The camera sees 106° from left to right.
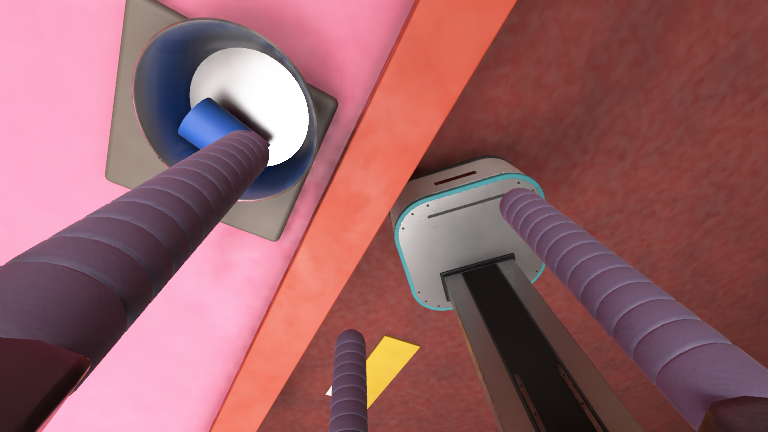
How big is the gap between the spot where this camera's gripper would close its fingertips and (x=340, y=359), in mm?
64

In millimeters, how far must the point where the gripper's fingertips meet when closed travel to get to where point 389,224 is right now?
1082

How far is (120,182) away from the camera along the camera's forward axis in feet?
0.858

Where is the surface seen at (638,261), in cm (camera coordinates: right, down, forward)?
(124.5, 22.3, 142.4)

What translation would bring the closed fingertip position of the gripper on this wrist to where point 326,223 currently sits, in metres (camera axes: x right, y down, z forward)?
(-0.049, -0.004, 0.130)

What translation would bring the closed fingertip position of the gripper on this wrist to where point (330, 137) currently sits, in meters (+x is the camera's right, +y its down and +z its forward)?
(-0.045, -0.083, 0.127)

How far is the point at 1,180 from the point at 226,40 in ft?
0.863

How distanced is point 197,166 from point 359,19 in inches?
8.33

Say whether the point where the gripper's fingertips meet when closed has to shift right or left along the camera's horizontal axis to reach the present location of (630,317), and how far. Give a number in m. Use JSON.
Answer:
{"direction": "right", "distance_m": 0.062}

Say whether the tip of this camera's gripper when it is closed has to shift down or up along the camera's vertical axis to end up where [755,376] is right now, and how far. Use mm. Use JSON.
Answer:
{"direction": "down", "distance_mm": 17}

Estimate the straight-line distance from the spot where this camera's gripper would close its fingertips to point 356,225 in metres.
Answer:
0.135

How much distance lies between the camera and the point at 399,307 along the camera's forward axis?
1.454 m

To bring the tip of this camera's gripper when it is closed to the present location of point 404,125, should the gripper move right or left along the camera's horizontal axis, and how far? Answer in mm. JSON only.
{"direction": "right", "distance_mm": 20}

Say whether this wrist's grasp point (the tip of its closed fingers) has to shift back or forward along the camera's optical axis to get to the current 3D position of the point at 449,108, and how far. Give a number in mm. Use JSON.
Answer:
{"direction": "forward", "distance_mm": 89}

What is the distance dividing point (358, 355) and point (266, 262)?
216 millimetres

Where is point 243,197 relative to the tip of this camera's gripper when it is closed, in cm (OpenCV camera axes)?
(-10.5, -2.5, 8.7)

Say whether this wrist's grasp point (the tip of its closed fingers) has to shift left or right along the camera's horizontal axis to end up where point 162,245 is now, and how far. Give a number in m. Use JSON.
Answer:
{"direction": "left", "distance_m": 0.034}

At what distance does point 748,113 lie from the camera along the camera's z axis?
43.48 inches

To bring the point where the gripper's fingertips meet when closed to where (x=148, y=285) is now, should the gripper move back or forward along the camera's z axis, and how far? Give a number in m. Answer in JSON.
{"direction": "back", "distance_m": 0.094}

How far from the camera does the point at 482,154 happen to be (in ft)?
3.625
